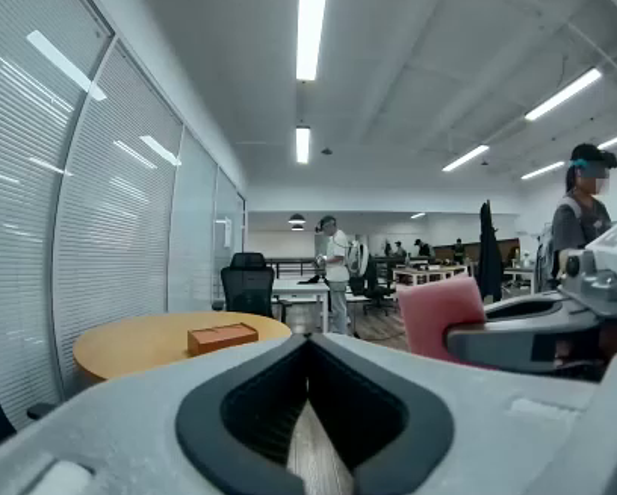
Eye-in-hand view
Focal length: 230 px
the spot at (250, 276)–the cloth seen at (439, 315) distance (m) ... 2.258
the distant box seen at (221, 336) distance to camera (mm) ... 849
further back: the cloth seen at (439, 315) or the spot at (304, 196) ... spot at (304, 196)
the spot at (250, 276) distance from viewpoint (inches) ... 90.3
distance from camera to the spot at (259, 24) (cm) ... 194.1
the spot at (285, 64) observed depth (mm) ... 2628
